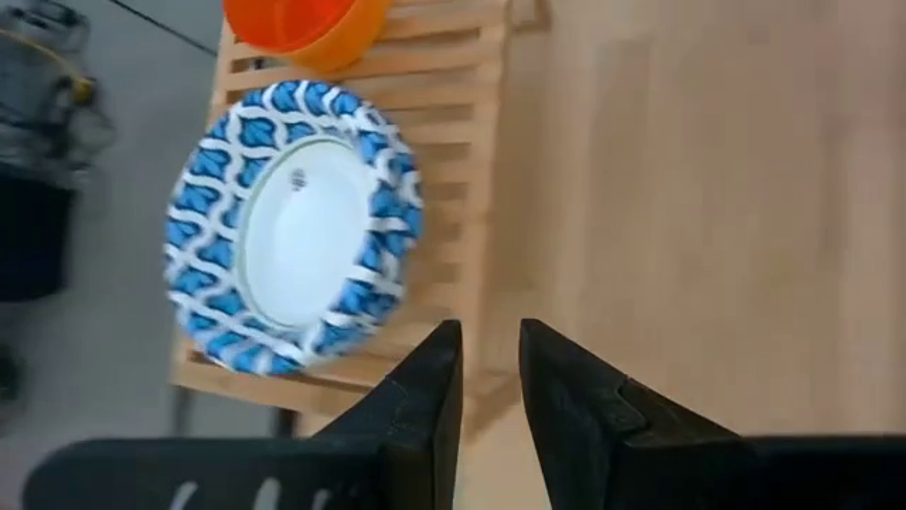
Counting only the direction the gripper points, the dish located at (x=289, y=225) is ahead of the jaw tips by 234 mm.
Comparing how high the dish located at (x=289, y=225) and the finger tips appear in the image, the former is higher.
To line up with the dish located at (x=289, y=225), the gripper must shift left.
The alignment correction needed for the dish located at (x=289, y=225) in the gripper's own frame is 136 mm to the left and 38 mm down.
